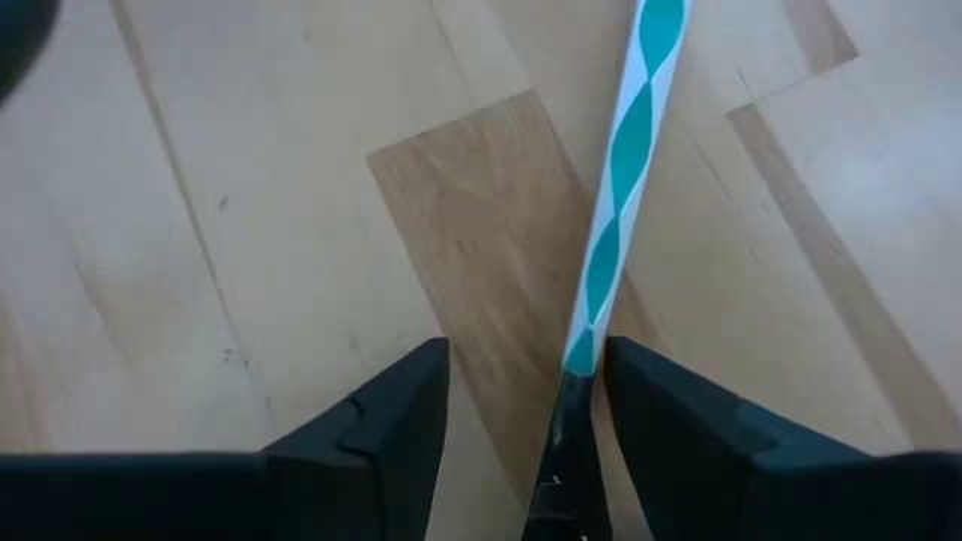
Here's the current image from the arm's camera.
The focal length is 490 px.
Vertical direction in the photo, the slim teal-and-white striped utensil seen at column 620, row 179 to the striped handle seen at column 591, row 338: down.
Best lateral move for the gripper to clear the slim teal-and-white striped utensil seen at column 620, row 179: left.
Looking at the gripper, you'd find the striped handle seen at column 591, row 338 off to the right in this shot.
